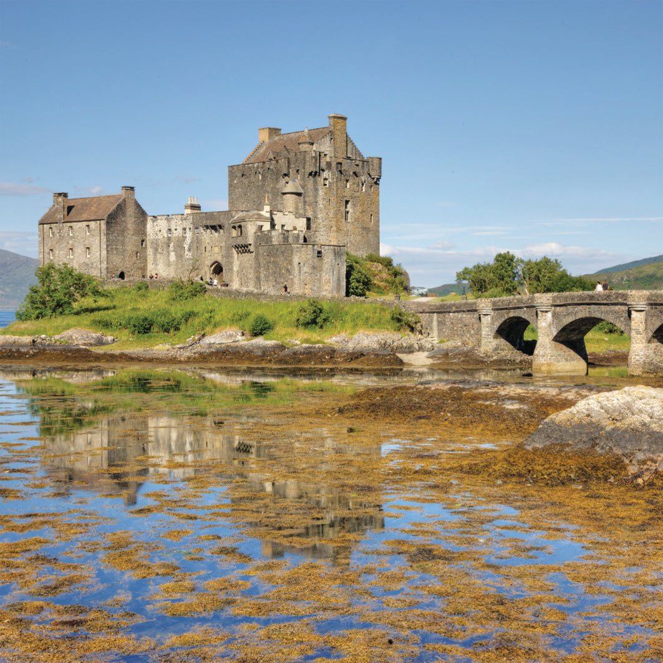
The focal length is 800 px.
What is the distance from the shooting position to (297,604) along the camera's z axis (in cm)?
909

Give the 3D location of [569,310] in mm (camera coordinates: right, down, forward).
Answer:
(12922, -1153, 43594)

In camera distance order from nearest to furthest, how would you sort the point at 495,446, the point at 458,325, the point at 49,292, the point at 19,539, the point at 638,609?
the point at 638,609
the point at 19,539
the point at 495,446
the point at 458,325
the point at 49,292

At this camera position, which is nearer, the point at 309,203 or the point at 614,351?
the point at 614,351

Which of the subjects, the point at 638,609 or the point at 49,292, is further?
the point at 49,292

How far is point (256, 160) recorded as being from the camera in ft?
237

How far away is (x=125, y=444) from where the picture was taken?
20188mm

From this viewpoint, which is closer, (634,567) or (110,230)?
(634,567)

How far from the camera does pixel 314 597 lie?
30.6ft

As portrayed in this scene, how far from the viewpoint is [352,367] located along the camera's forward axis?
45812 millimetres

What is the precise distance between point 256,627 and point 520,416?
15.9 meters

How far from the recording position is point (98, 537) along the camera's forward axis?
11742 mm

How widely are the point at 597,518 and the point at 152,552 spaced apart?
22.7 feet

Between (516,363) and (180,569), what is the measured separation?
39979 millimetres

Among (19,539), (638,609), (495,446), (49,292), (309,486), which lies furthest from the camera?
(49,292)

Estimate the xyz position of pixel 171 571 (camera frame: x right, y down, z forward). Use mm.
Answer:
(-2056, 3072, 10281)

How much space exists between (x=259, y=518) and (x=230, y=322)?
43.8 m

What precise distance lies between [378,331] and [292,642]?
44865mm

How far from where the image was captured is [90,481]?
15.8m

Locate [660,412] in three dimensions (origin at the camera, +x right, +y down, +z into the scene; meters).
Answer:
(6.44, 1.59, 15.70)

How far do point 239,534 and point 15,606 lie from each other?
362 cm

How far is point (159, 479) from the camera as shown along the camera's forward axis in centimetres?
1591

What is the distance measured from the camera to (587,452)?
1599cm
